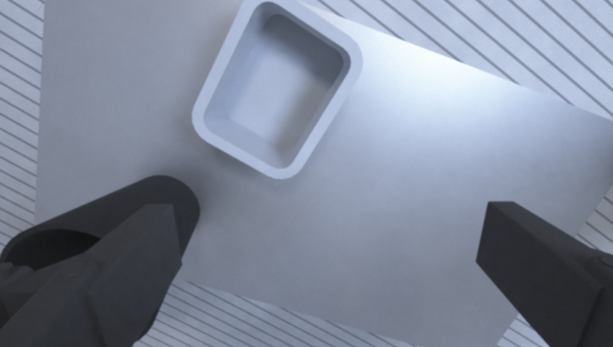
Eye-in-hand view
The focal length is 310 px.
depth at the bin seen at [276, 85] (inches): 9.0
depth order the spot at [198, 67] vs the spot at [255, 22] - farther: spot at [198, 67]
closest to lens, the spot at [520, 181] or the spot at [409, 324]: spot at [520, 181]
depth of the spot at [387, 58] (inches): 8.8
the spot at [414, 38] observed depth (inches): 8.7
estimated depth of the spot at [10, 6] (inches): 8.6
